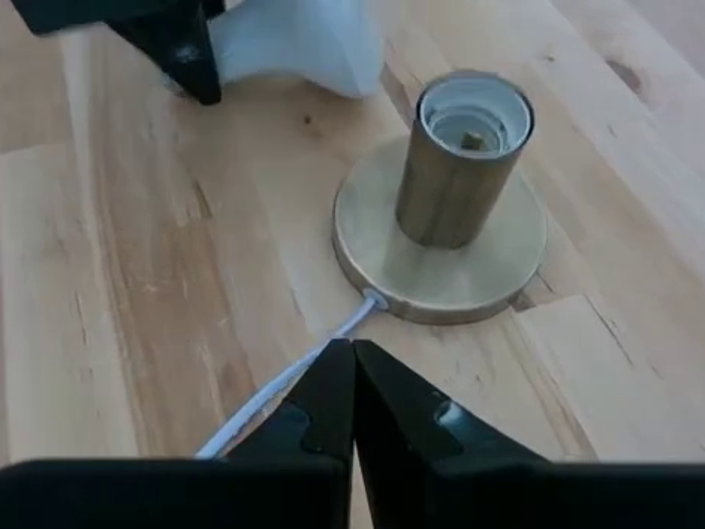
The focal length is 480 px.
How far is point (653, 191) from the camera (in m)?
0.239
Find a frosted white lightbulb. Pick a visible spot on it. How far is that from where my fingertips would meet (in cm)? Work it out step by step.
Where the fingertips would meet: pixel (353, 352), depth ≈ 10.9 cm
Frosted white lightbulb: pixel (310, 38), depth ≈ 23.5 cm
Forward = object depth - fingertip depth = 23.5 - 10.9 = 12.6 cm
Right of the fingertips ≈ -0.9 cm
Down from the fingertips ≈ -13.2 cm
Total distance = sqrt(forward^2 + right^2 + down^2) = sqrt(12.6^2 + (-0.9)^2 + (-13.2)^2) = 18.3 cm
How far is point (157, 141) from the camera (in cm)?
26.5
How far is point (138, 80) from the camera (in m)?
0.287
